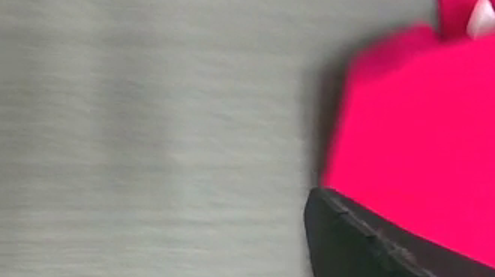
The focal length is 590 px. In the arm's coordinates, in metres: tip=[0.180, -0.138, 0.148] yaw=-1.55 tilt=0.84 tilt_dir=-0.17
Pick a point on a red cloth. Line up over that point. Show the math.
Red cloth: at (494, 144)
Going straight down, the gripper lands at: (91, 150)
Gap right in the picture ≈ 0.225 m
Gap up in the picture ≈ 0.000 m
Picture right, in the arm's axes = (cos(yaw), sin(yaw)) = (cos(-1.55), sin(-1.55)) = (0.021, -1.000)
Picture up, in the arm's axes = (-sin(yaw), cos(yaw)) = (1.000, 0.021)
Move = gap right × picture right + gap up × picture up = 0.225 × (0.021, -1.000) + 0.000 × (1.000, 0.021) = (0.005, -0.225) m
Target = tip + move = (0.180, -0.138) + (0.005, -0.225) = (0.185, -0.363) m
Length of the move = √(0.005² + (-0.225)²) = 0.225 m
Lined up to begin with (within 0.02 m)? 0.225 ≥ 0.02, so no
